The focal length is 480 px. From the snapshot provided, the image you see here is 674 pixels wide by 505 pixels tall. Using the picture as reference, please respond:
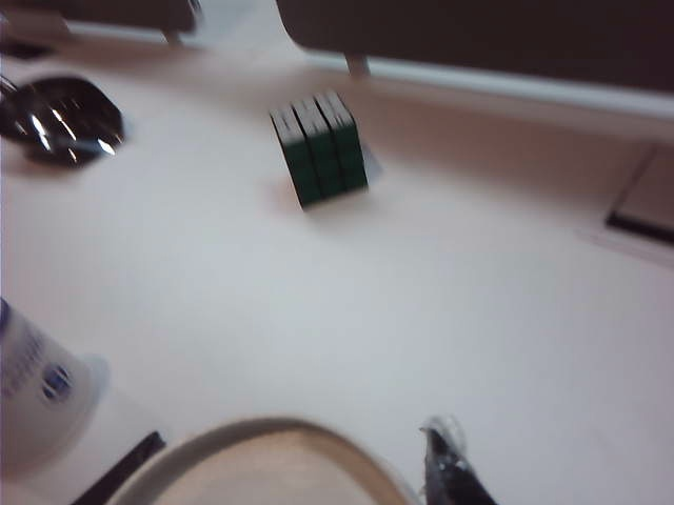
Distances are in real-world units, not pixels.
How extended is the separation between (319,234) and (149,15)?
60.9 centimetres

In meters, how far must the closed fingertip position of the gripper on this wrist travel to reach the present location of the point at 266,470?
0.065

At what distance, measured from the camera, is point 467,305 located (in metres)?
0.278

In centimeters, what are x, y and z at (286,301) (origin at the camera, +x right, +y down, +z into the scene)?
(-3.6, 3.3, 31.1)

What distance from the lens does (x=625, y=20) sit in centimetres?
33.6

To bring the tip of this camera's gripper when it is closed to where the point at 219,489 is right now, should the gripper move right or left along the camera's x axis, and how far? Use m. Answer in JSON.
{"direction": "left", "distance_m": 0.030}

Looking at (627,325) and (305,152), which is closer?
(627,325)

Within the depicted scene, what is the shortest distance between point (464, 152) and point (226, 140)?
0.239 meters

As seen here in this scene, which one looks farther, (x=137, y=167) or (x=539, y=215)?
(x=137, y=167)

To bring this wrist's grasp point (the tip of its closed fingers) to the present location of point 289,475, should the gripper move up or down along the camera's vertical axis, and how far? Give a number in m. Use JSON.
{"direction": "down", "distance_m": 0.032}

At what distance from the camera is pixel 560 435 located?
0.218 m

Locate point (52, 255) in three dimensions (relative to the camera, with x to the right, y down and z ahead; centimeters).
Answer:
(-24.4, 0.3, 40.5)

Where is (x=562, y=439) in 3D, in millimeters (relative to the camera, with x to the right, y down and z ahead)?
(99, 85, 216)

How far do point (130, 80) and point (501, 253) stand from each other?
59.1 cm

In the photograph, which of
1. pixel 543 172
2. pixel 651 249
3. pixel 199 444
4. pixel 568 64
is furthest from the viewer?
pixel 568 64

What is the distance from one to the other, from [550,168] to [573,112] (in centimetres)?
7.6

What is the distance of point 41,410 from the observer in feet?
0.835

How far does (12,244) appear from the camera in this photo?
430 millimetres

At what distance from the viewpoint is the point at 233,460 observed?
156 millimetres

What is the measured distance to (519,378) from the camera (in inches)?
9.48

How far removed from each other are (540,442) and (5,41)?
118.2 centimetres

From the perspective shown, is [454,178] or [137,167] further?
[137,167]

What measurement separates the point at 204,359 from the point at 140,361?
0.044m

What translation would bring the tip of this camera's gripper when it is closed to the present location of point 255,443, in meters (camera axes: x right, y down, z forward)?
(-0.020, 0.027, 0.064)

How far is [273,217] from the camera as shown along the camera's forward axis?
0.377m

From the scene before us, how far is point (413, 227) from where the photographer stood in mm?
334

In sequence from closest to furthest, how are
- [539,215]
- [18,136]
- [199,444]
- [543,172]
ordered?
[199,444] → [539,215] → [543,172] → [18,136]
